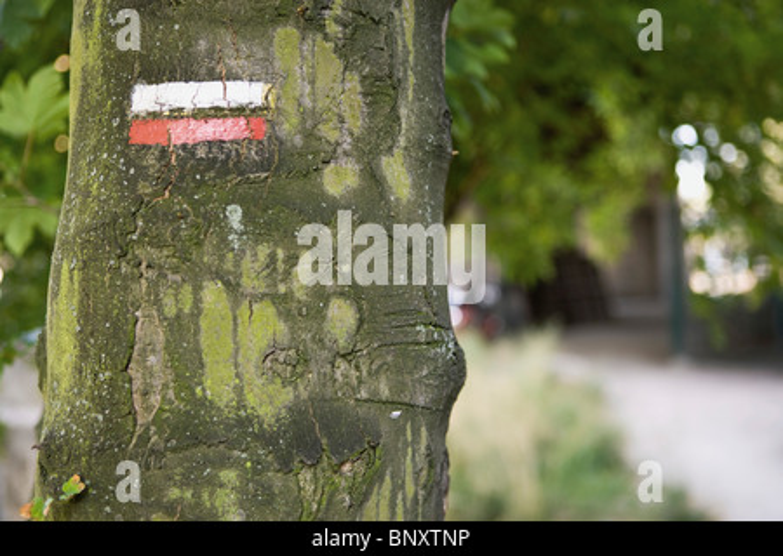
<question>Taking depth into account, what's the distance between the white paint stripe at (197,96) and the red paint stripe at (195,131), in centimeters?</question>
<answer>about 2.6 cm</answer>
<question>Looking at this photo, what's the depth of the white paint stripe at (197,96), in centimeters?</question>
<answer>about 89.0 cm</answer>
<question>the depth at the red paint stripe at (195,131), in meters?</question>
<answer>about 0.889 m</answer>
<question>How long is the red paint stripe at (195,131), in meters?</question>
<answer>about 0.100 m</answer>
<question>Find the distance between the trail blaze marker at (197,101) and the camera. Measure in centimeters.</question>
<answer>about 89.0 cm</answer>
